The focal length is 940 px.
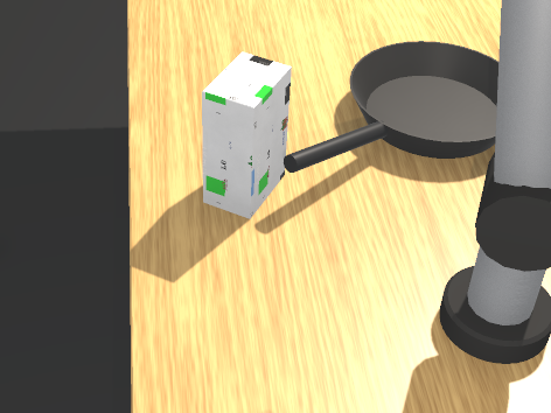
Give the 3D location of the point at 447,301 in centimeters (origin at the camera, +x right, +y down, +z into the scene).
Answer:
(17.9, 9.9, 97.1)

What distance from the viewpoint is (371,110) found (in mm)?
1279

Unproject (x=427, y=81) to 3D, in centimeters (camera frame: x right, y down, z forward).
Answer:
(21.8, -18.0, 134.1)

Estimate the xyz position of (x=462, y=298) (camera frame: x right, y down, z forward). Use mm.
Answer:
(196, 96, 974)

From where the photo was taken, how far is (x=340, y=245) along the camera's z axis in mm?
1078

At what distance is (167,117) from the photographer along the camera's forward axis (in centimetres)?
125.3

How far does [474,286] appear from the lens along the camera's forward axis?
948 millimetres

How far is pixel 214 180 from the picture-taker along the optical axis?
43.03 inches

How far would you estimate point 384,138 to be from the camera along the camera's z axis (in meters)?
1.225

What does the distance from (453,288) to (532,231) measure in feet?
0.528

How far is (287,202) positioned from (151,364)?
0.291 meters

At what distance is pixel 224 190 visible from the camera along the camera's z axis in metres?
1.095

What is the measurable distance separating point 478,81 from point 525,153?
538mm

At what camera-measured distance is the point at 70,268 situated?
1.981 metres

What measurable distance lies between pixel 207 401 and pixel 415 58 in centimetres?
65.3

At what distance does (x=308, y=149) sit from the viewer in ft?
3.598
